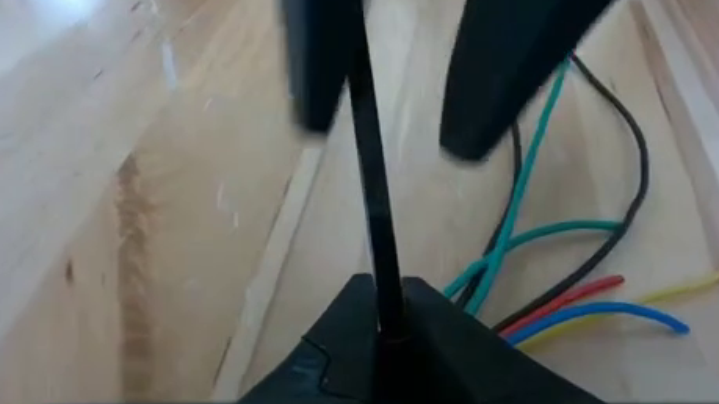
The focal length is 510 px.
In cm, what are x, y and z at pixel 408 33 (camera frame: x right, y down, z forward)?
(2.0, -7.0, 21.3)

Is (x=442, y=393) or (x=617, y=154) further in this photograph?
(x=617, y=154)

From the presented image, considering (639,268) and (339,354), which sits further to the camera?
(639,268)

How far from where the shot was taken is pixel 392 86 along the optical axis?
18.6 cm

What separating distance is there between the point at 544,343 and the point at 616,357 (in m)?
0.018

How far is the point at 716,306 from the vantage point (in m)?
0.142

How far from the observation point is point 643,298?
140mm

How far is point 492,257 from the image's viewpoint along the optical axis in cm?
14.0

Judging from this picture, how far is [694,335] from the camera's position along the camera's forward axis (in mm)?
135

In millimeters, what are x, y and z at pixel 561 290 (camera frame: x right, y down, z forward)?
(54, 24, 137)

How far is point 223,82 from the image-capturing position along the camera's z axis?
0.174 metres

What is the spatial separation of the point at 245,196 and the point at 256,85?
0.052m

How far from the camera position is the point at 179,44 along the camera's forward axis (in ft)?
0.602

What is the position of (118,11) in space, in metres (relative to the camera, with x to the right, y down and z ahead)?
(-0.093, -0.073, 0.191)

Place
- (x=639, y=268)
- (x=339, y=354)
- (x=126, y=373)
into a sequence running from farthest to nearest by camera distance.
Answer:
(x=639, y=268) > (x=126, y=373) > (x=339, y=354)

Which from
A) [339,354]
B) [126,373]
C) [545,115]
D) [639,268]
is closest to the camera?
[339,354]

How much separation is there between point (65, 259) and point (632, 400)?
13.9cm

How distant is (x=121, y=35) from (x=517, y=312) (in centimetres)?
16.3

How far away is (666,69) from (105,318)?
0.782 ft

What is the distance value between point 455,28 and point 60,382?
0.641ft

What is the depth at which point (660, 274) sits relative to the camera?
14.7 cm

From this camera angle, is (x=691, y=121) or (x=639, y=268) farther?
(x=691, y=121)

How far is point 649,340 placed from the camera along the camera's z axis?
0.432 feet
